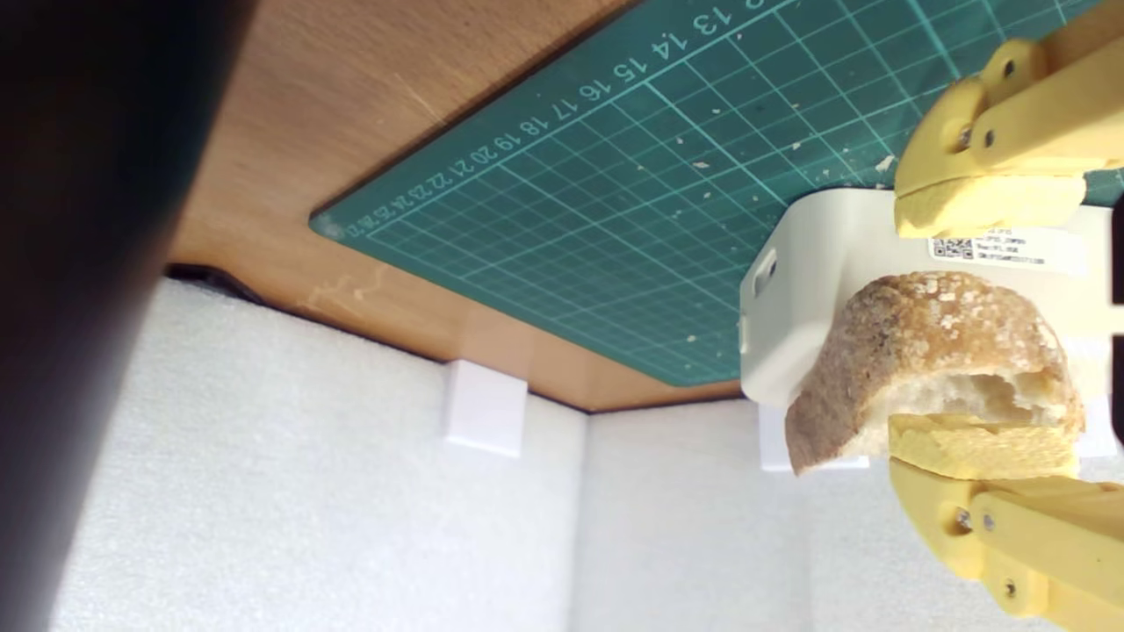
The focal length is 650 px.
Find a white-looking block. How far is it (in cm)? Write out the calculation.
Pixel: (486, 396)
Edge pixels: (480, 449), (489, 368)
Span in pixels = sqrt((489 - 480)**2 + (449 - 368)**2) = 81 px
True span ~ 6.1 cm
Distance = focal length * true span / span in pixels = 650 * 6.1 / 81 = 49.0 cm
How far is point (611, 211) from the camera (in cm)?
26.7
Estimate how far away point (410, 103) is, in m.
0.223
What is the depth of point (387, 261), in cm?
33.3
